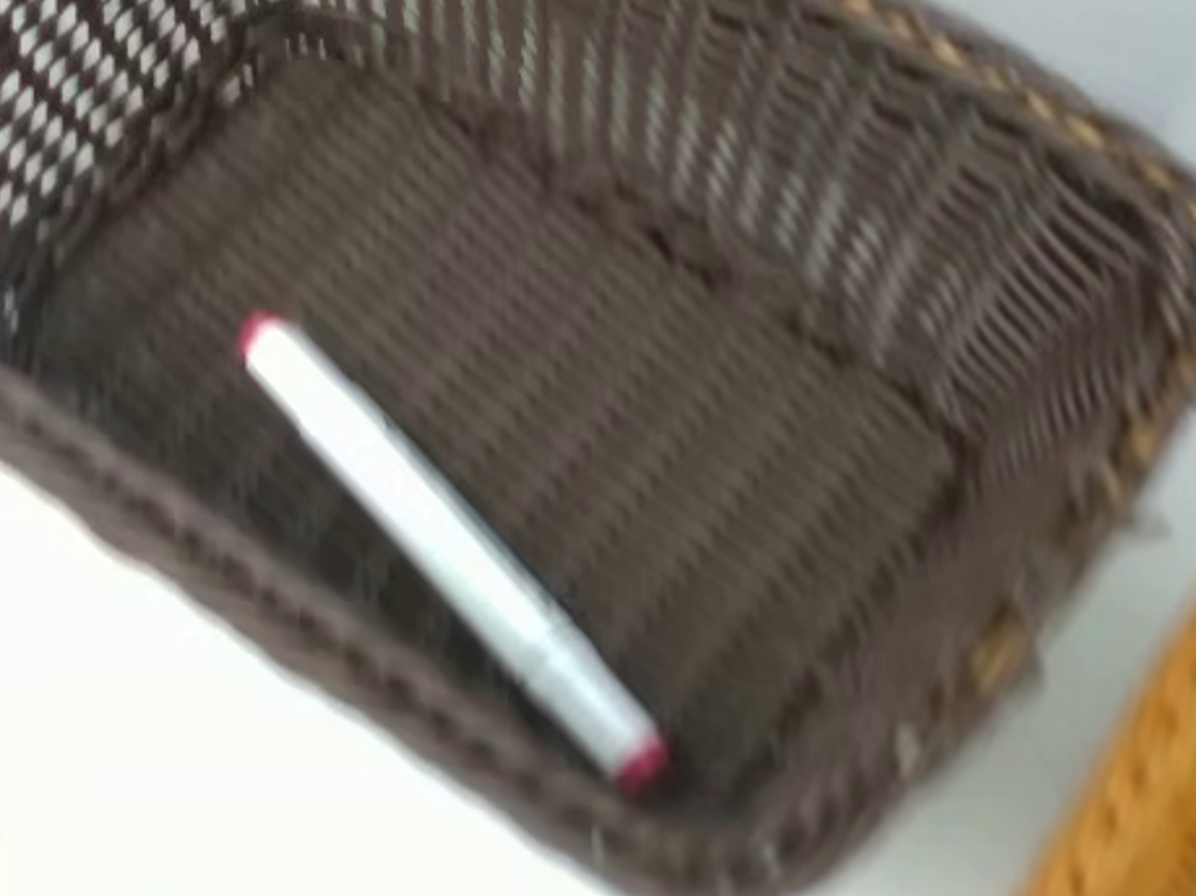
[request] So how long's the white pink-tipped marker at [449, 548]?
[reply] 16.4 centimeters
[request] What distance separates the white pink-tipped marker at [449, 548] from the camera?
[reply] 39.1 centimeters
